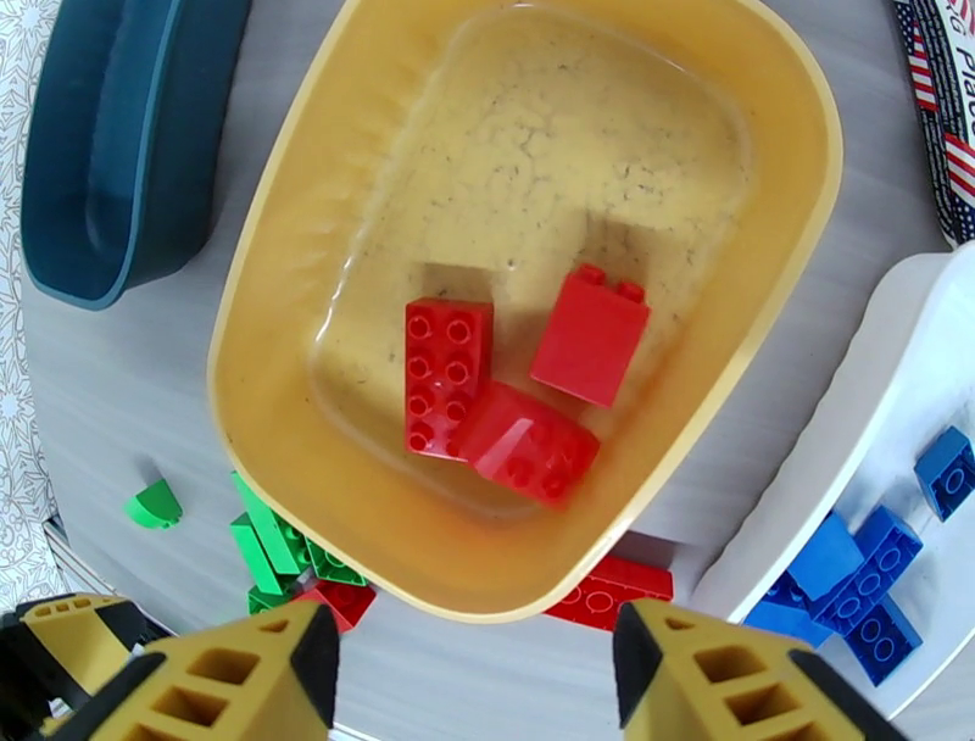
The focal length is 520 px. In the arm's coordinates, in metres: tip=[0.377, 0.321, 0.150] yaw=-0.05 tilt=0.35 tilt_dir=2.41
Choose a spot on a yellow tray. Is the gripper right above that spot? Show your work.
Yellow tray: at (244, 366)
Spot straight below the gripper: (569, 438)
Offset right in the picture: about -0.130 m
Offset up in the picture: about 0.026 m
Picture right, in the arm's axes = (cos(yaw), sin(yaw)) = (cos(-0.05), sin(-0.05)) = (0.999, -0.050)
Picture up, in the arm's axes = (-sin(yaw), cos(yaw)) = (0.050, 0.999)
Move = offset right * picture right + offset up * picture up = -0.130 * (0.999, -0.050) + 0.026 * (0.050, 0.999) = (-0.129, 0.032) m
Target = tip + move = (0.377, 0.321) + (-0.129, 0.032) = (0.248, 0.353) m
Length of the move = sqrt((-0.129)^2 + 0.032^2) = 0.133 m
Lined up (within 0.02 m)? 0.133 >= 0.02, so no
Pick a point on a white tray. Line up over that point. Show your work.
White tray: at (902, 366)
Spot straight below the gripper: (569, 438)
Offset right in the picture: about 0.111 m
Offset up in the picture: about 0.044 m
Picture right, in the arm's axes = (cos(yaw), sin(yaw)) = (cos(-0.05), sin(-0.05)) = (0.999, -0.050)
Picture up, in the arm's axes = (-sin(yaw), cos(yaw)) = (0.050, 0.999)
Move = offset right * picture right + offset up * picture up = 0.111 * (0.999, -0.050) + 0.044 * (0.050, 0.999) = (0.113, 0.038) m
Target = tip + move = (0.377, 0.321) + (0.113, 0.038) = (0.490, 0.359) m
Length of the move = sqrt(0.113^2 + 0.038^2) = 0.119 m
Lined up before the move (within 0.02 m)? 0.119 >= 0.02, so no
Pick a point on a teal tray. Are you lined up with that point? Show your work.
Teal tray: at (73, 244)
Spot straight below the gripper: (569, 438)
Offset right in the picture: about -0.328 m
Offset up in the picture: about 0.097 m
Picture right, in the arm's axes = (cos(yaw), sin(yaw)) = (cos(-0.05), sin(-0.05)) = (0.999, -0.050)
Picture up, in the arm's axes = (-sin(yaw), cos(yaw)) = (0.050, 0.999)
Move = offset right * picture right + offset up * picture up = -0.328 * (0.999, -0.050) + 0.097 * (0.050, 0.999) = (-0.323, 0.113) m
Target = tip + move = (0.377, 0.321) + (-0.323, 0.113) = (0.054, 0.434) m
Length of the move = sqrt((-0.323)^2 + 0.113^2) = 0.342 m
Lined up (within 0.02 m)? 0.342 >= 0.02, so no
